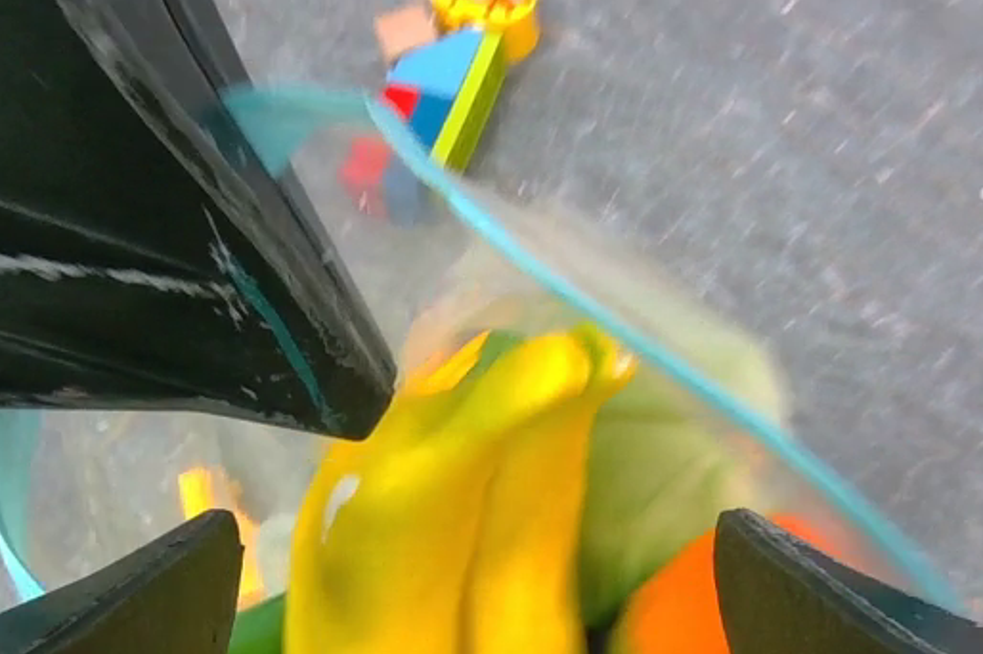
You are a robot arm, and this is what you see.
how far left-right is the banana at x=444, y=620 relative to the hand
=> 7 millimeters left.
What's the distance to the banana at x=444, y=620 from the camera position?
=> 168 millimeters.
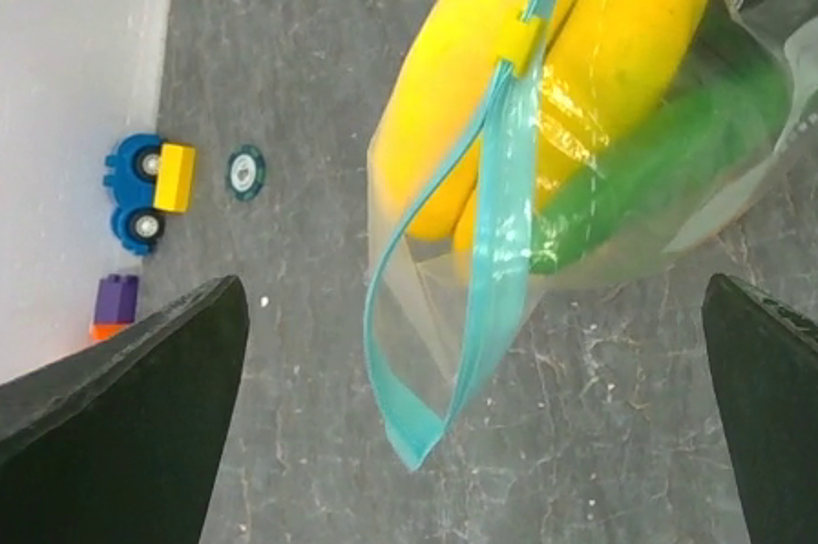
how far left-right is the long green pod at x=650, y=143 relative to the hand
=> 46 millimeters right.
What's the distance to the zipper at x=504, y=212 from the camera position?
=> 182 millimeters.
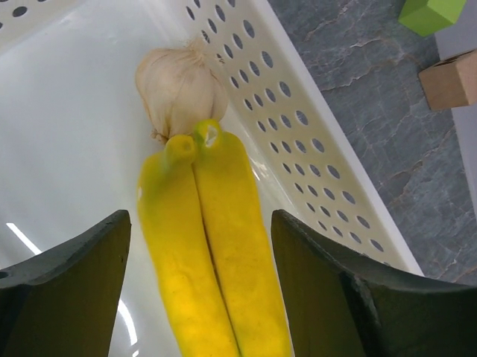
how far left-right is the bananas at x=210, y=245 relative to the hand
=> 5 millimeters right.
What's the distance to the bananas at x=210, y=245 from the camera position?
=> 168 millimeters.
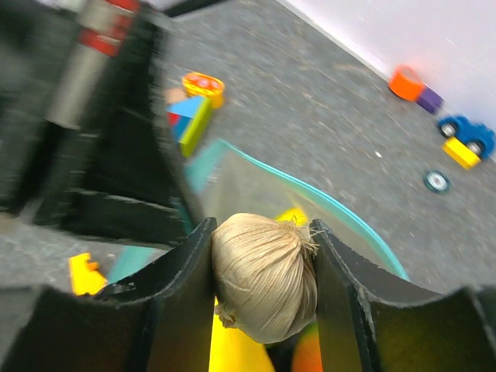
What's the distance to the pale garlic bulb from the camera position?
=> 113 millimeters.
